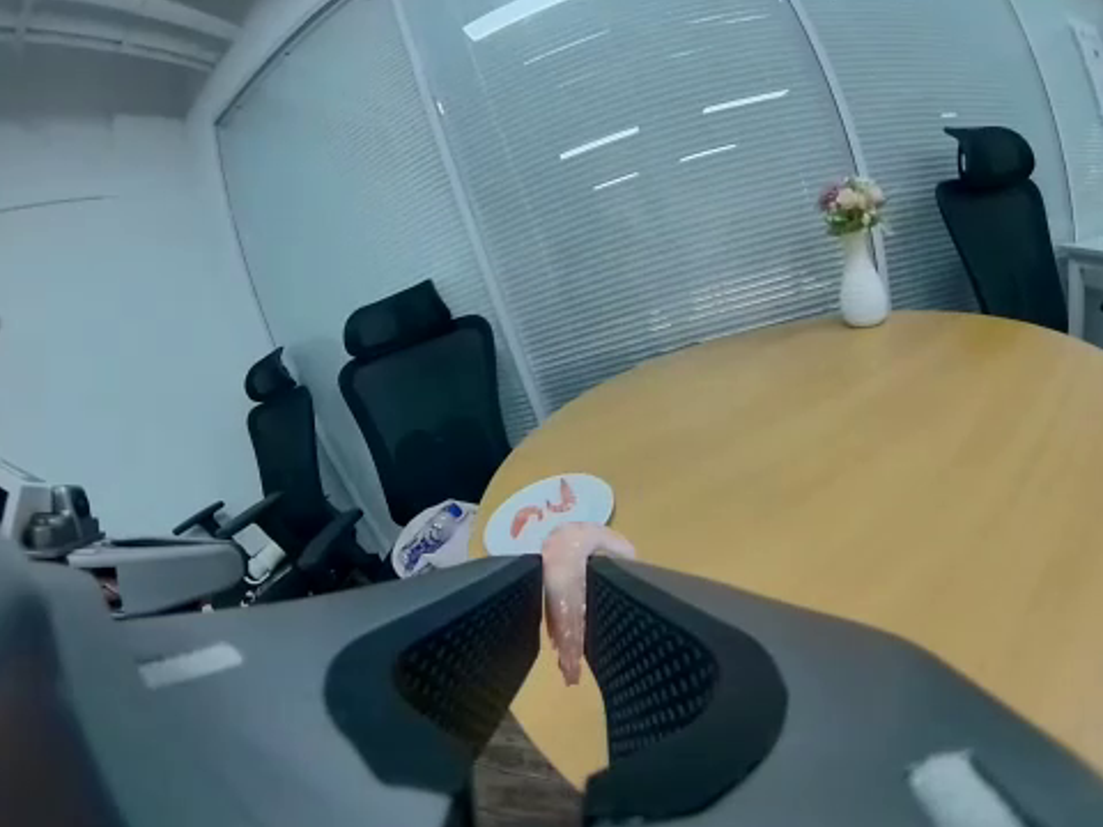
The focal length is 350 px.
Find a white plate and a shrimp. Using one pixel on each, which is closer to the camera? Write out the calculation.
White plate: at (594, 497), depth ≈ 37.5 cm
Shrimp: at (568, 635), depth ≈ 9.6 cm
Comparison: 9.6 < 37.5
Closer to the camera: shrimp
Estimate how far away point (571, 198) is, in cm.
84.6
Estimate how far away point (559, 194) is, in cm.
84.8
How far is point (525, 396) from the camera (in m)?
1.070
